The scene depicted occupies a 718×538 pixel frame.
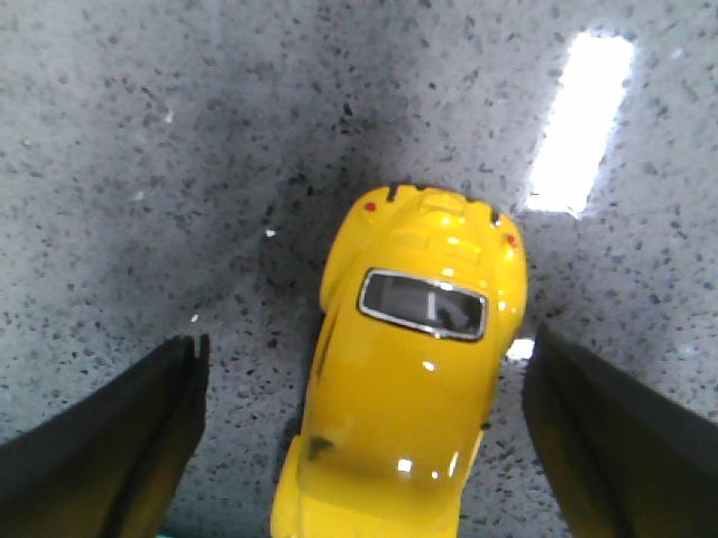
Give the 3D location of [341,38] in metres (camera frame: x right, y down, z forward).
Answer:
(-0.004, -0.050, 0.134)

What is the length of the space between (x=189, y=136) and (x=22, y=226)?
5.8 centimetres

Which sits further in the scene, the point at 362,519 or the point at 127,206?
the point at 127,206

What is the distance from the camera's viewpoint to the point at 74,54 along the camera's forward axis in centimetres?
14.6

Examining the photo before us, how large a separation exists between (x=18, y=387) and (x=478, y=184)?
0.494ft

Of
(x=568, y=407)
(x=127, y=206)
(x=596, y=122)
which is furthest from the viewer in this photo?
(x=127, y=206)

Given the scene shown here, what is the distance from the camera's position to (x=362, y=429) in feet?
0.36

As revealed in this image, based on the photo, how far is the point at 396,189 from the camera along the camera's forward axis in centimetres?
12.9

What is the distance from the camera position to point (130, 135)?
14.8 centimetres

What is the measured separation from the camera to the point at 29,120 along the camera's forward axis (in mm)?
151

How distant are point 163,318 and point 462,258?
0.09 m

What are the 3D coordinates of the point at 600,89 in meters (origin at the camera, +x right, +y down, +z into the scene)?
(0.056, -0.036, 0.128)

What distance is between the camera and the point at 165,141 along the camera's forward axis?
0.15m

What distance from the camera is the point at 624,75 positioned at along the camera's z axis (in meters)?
0.13

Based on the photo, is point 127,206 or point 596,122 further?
point 127,206

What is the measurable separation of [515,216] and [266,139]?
0.217ft

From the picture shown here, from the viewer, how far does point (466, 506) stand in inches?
6.14

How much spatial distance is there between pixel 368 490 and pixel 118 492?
0.05 m

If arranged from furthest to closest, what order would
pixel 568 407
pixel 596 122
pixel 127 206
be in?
pixel 127 206
pixel 596 122
pixel 568 407

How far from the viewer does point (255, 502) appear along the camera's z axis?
0.17m

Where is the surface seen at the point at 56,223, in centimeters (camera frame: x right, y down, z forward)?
(-8.6, -0.6, 15.7)

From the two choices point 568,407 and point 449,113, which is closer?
point 568,407

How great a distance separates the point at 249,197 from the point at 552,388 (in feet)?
0.29
